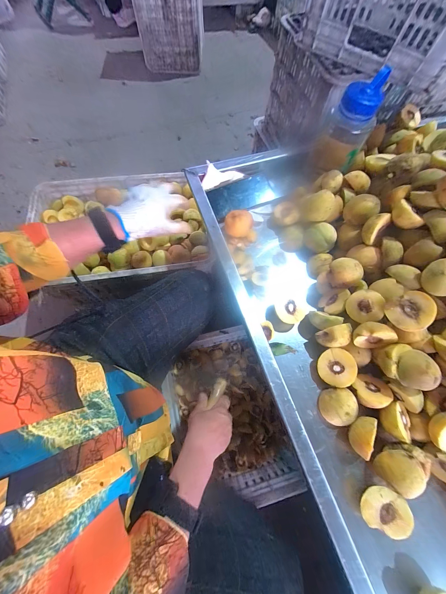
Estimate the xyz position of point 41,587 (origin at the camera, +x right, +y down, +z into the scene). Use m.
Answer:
(-0.122, 0.195, 0.148)

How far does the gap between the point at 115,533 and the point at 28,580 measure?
0.076 metres

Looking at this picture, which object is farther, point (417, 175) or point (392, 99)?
point (392, 99)

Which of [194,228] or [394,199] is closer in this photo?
[394,199]

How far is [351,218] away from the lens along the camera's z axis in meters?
0.443

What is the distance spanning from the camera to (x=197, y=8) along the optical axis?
1.288 m

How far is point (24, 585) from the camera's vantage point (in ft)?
0.453

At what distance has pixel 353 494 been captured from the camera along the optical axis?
0.350 metres

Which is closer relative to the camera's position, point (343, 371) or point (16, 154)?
point (343, 371)

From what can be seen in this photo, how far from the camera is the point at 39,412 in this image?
0.192 metres

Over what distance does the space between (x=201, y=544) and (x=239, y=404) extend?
28.3cm

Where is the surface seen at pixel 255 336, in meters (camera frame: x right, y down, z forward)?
(0.056, 0.067, 0.377)

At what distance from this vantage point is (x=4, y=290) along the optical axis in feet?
0.891

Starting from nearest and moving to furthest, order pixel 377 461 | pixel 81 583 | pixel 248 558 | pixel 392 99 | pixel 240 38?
1. pixel 81 583
2. pixel 248 558
3. pixel 377 461
4. pixel 392 99
5. pixel 240 38

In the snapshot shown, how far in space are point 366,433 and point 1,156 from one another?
187.8cm

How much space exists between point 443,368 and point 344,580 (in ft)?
2.265

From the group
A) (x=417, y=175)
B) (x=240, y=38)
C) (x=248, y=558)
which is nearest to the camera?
(x=248, y=558)

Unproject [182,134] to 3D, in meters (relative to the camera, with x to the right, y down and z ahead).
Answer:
(-0.242, -0.969, 1.319)

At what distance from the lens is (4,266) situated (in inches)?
10.27

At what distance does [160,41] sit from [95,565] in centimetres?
233.8

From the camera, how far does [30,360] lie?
19.1 centimetres

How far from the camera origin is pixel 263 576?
283 mm

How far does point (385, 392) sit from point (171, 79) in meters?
2.187
